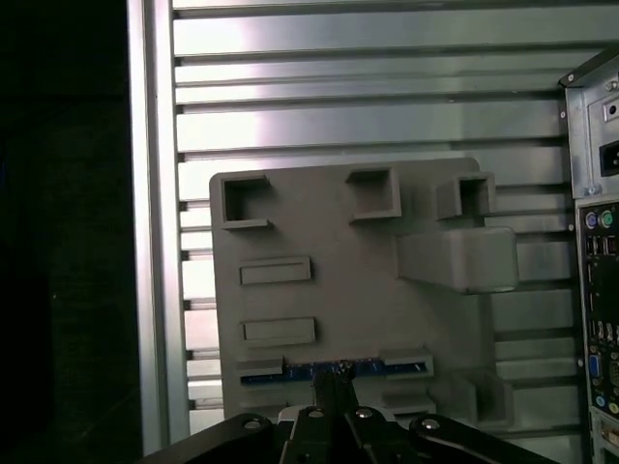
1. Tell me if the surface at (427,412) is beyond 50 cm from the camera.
No.
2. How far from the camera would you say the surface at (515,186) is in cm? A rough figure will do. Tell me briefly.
It's 31 cm away.
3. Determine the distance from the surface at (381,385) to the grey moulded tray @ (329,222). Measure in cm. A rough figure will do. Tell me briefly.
They're about 13 cm apart.
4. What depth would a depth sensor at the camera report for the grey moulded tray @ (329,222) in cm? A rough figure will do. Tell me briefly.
Depth: 30 cm.
